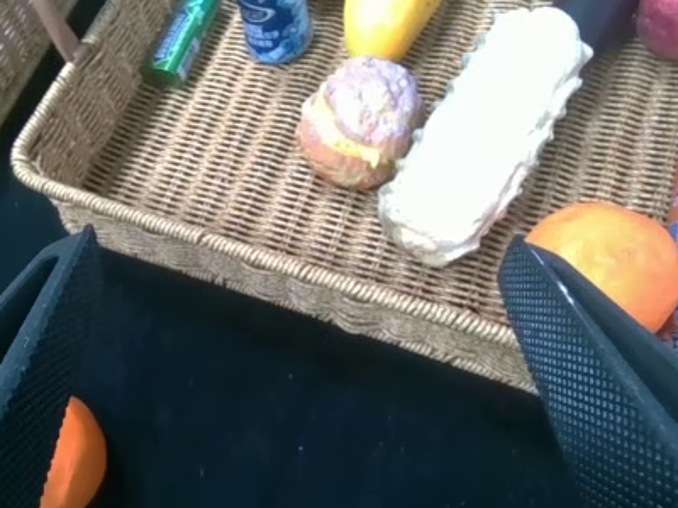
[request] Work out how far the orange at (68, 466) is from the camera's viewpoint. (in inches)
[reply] ~9.8 inches
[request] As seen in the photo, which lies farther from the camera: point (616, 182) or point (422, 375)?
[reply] Point (616, 182)
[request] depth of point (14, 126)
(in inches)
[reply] ~15.4 inches
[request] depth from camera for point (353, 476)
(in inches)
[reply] ~11.4 inches
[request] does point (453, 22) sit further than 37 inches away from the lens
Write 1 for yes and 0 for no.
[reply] 0
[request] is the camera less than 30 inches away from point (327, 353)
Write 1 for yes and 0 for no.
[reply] 1
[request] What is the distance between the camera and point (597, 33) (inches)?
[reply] ~14.1 inches
